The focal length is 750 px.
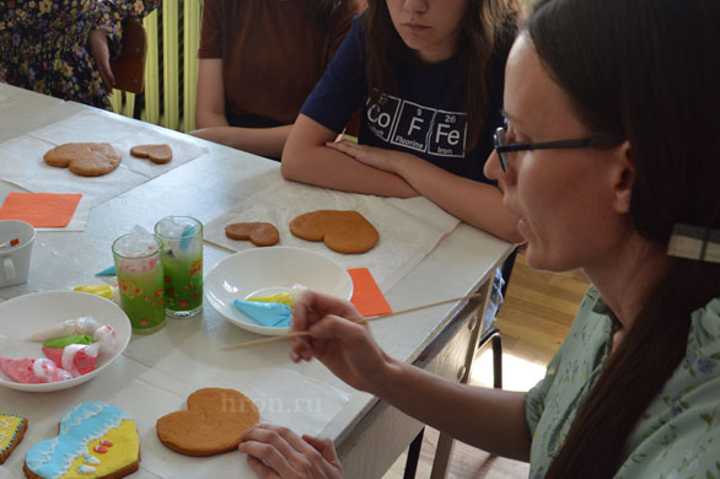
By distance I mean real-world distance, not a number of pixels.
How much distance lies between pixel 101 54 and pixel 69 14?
0.16m

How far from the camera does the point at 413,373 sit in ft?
3.59

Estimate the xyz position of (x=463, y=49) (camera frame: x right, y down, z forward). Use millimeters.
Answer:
(215, -400, 1636)

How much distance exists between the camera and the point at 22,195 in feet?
4.92

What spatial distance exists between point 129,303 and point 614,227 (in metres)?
0.71

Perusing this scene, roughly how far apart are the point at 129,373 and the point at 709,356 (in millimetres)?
738

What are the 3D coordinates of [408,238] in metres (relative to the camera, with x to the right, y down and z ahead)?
(0.09, 0.00, 1.48)

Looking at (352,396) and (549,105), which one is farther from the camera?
(352,396)

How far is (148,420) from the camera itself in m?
0.96

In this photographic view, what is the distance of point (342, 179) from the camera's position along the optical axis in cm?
164

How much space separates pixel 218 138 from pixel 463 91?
769mm

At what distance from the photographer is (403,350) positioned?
3.84ft

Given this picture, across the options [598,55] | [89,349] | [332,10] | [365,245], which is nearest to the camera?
[598,55]

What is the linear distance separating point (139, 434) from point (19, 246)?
45cm

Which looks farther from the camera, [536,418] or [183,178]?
[183,178]

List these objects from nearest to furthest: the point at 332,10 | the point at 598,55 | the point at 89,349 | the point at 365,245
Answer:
the point at 598,55, the point at 89,349, the point at 365,245, the point at 332,10

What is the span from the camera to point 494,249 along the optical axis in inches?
58.4

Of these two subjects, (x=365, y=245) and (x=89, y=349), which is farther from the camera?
(x=365, y=245)

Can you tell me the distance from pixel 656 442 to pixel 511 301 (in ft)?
6.91

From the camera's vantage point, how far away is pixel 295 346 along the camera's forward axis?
1.07 metres

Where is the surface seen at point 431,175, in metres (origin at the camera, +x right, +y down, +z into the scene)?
(0.15, -0.13, 1.59)

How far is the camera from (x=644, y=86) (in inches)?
26.9

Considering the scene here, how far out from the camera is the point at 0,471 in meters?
0.86
